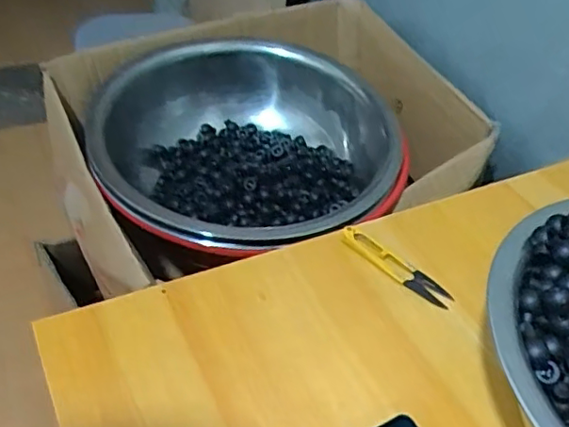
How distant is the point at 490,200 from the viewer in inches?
23.48

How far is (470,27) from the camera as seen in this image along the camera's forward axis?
3.697 ft

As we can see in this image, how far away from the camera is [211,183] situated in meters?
0.681

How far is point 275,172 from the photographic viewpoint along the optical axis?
0.669 meters

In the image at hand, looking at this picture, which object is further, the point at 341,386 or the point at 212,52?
the point at 212,52

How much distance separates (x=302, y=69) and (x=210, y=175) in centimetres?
18.4

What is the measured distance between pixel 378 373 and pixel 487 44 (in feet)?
2.899

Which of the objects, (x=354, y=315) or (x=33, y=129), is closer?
(x=354, y=315)

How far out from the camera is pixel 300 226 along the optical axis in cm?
54.9

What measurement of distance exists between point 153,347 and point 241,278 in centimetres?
8.9

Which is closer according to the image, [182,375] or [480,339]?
[182,375]

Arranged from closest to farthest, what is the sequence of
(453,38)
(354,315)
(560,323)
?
(560,323) < (354,315) < (453,38)

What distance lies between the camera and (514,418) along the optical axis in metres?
0.406

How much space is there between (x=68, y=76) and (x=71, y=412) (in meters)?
0.436

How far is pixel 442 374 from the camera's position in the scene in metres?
0.428

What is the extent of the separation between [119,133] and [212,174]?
13.1 centimetres

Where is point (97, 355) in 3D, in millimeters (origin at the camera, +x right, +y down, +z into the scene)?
(-129, 98, 416)

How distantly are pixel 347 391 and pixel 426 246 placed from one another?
24.2cm

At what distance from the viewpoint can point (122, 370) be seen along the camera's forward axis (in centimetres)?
40.6

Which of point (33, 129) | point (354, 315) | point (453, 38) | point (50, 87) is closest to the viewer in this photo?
point (354, 315)

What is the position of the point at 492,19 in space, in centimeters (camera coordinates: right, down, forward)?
(37.5, -35.0, 108.1)

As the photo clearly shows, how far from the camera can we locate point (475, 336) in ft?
1.508

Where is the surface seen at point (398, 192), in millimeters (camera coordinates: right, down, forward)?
(117, -21, 610)
